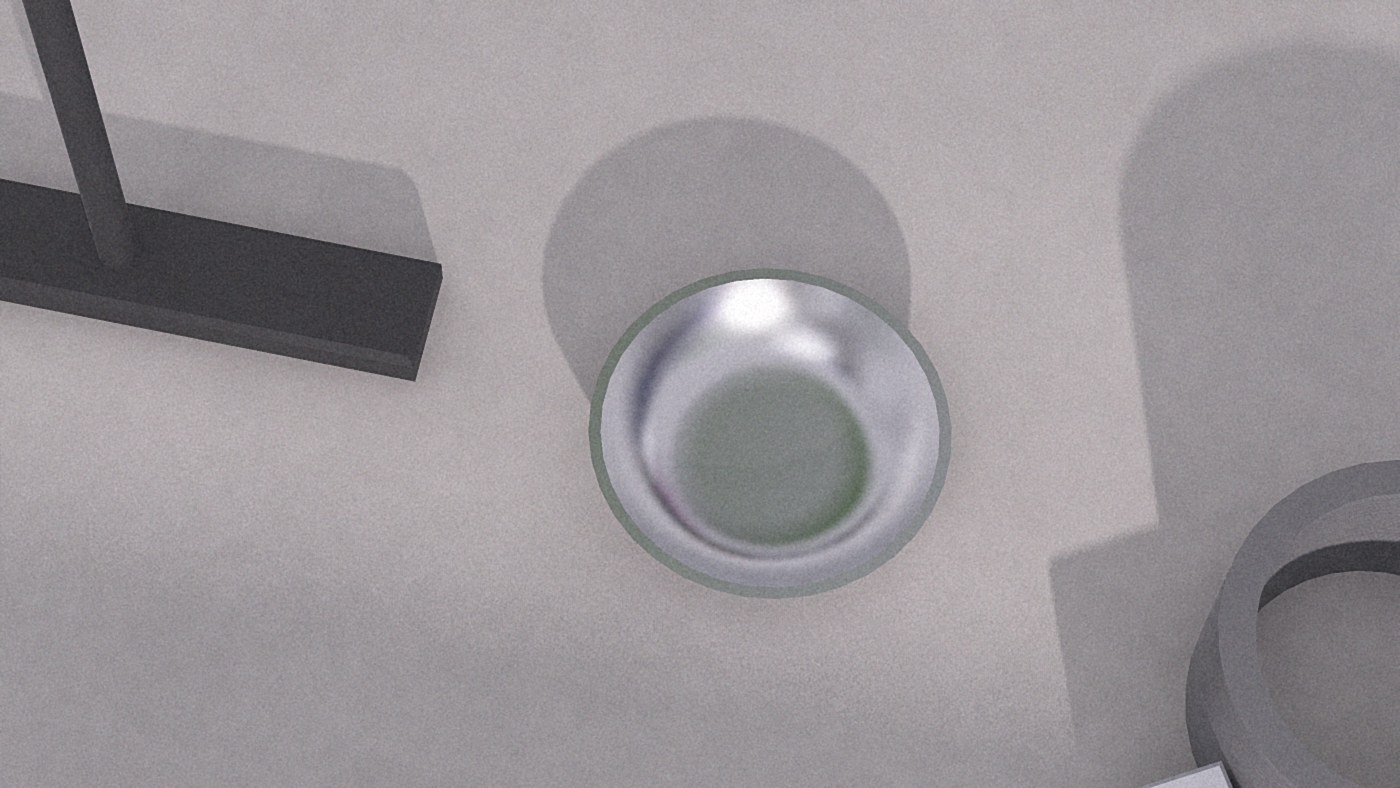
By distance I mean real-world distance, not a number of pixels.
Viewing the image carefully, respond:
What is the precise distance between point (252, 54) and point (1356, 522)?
0.312 m

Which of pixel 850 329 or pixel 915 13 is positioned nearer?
pixel 850 329

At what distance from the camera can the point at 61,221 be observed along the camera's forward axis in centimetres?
83.3

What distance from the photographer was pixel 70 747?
0.786 m

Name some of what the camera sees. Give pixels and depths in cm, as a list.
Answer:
- bowl [770,433]: 82.2 cm

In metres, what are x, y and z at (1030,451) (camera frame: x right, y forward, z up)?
(0.083, 0.826, -0.014)

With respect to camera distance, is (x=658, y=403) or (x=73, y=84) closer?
(x=73, y=84)

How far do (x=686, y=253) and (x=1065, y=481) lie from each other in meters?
0.114

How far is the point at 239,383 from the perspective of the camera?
828 millimetres

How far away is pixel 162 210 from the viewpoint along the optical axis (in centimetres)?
83.7

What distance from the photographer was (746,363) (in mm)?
830

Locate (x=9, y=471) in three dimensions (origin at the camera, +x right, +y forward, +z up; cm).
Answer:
(-17.2, 81.6, -1.9)

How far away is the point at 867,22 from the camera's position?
0.879 meters

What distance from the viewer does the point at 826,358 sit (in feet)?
2.719

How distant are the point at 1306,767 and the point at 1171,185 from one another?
0.183 meters

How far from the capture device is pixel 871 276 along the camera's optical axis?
84.6 centimetres

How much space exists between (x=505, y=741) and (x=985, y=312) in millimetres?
167

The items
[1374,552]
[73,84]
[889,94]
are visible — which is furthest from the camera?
[889,94]
